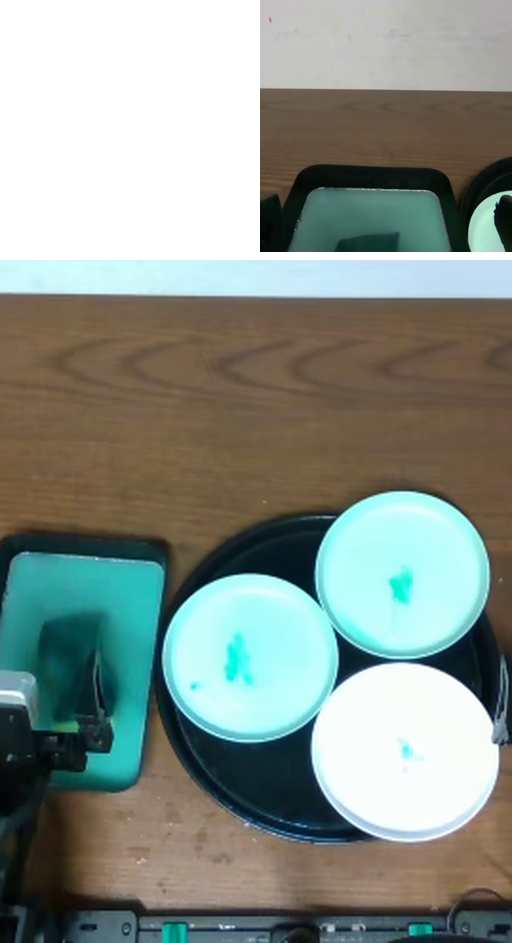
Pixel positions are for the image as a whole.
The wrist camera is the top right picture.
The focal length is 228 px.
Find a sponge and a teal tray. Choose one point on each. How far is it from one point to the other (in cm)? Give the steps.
Sponge: at (368, 242), depth ≈ 23.9 cm
Teal tray: at (374, 177), depth ≈ 30.7 cm
Offset in the image plane ≈ 5.4 cm
Depth offset = 30.7 − 23.9 = 6.8 cm
Distance = √(offset in the image plane² + depth offset²) = √(5.4² + 6.8²) = 8.7 cm
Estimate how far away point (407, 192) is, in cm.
30.4
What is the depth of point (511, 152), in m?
0.401
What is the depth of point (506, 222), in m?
0.087
